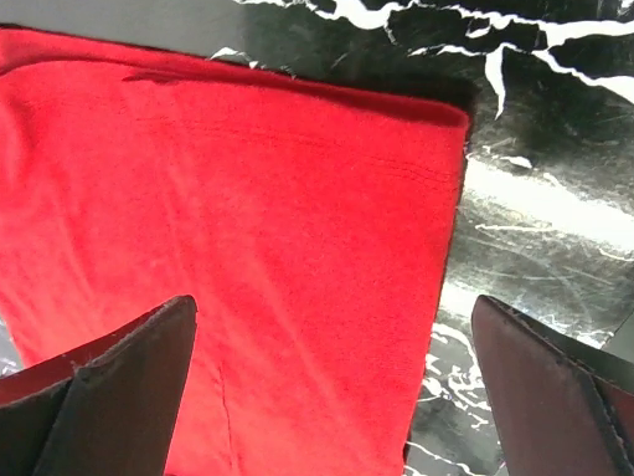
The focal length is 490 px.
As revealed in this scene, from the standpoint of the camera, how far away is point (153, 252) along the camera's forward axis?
11.12 inches

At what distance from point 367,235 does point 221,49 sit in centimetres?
9.7

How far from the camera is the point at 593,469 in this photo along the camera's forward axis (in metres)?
0.077

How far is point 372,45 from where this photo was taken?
169 millimetres

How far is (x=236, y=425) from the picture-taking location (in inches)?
13.69

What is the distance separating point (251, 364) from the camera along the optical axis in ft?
0.973

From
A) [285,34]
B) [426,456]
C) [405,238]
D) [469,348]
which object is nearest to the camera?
[285,34]

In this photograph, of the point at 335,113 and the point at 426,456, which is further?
the point at 426,456

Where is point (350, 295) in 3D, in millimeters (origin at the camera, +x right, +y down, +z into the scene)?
(16, 27, 231)

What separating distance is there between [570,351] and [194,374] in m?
0.291

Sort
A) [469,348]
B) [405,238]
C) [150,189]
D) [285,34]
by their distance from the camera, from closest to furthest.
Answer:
1. [285,34]
2. [405,238]
3. [469,348]
4. [150,189]

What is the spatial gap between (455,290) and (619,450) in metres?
0.142

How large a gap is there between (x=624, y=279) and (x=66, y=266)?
32.3cm

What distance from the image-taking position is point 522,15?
5.70 inches

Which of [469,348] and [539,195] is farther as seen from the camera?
[469,348]

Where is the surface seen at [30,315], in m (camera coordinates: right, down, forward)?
(-0.229, 0.062, 0.394)

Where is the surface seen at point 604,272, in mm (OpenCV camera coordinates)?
(109, 13, 177)

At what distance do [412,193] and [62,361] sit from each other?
135 millimetres

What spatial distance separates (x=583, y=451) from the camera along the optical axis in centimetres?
8.0

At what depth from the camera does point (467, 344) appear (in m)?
0.225

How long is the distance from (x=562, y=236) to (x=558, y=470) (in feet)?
0.358

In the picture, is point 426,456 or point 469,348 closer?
point 469,348

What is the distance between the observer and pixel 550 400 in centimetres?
9.3
